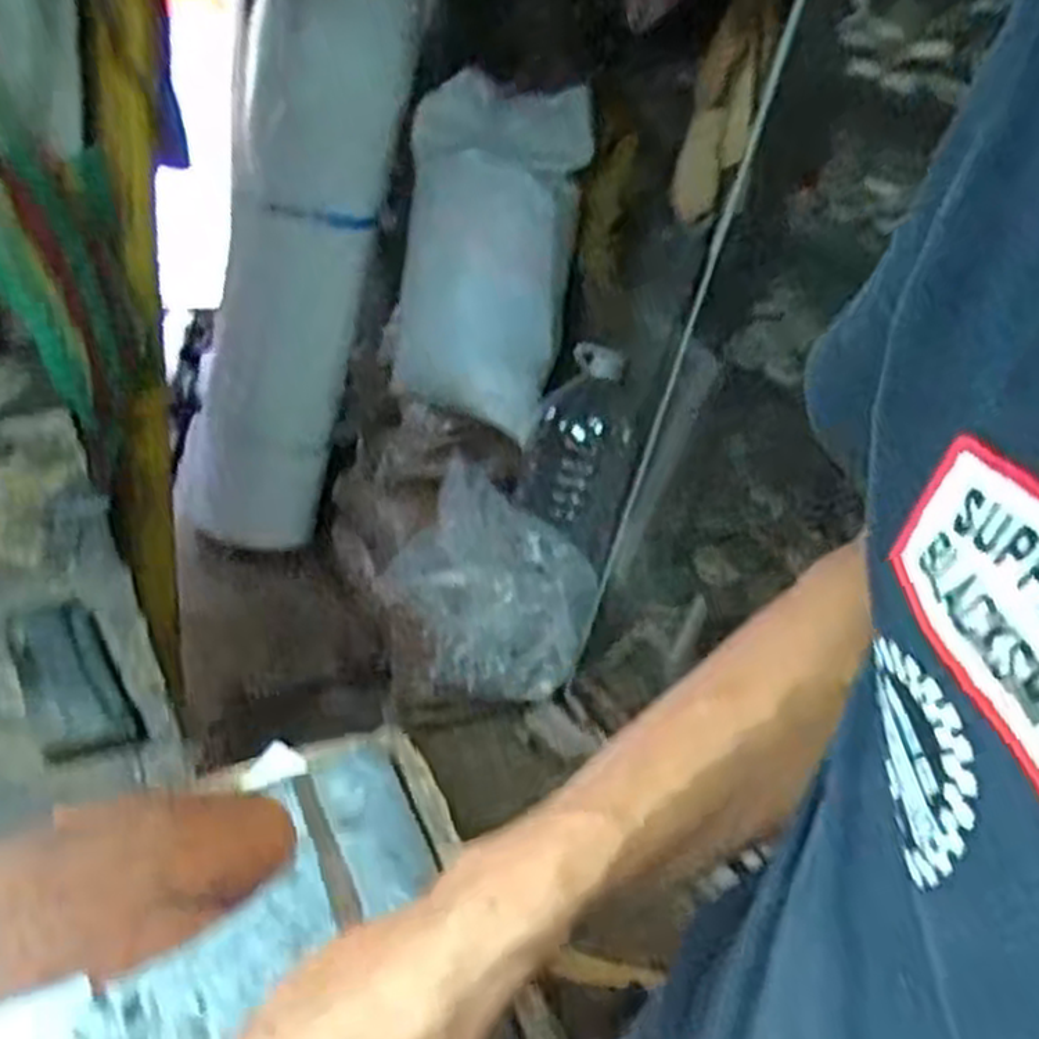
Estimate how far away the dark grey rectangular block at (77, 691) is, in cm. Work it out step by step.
Edge pixels: (40, 606), (97, 754)
Real size ≈ 9.9 cm
Size in pixels = √((97 - 40)² + (754 - 606)²) = 159 px
Focal length ≈ 1050 px
Depth = focal length × real size / size in pixels = 1050 × 9.9 / 159 = 65.4 cm
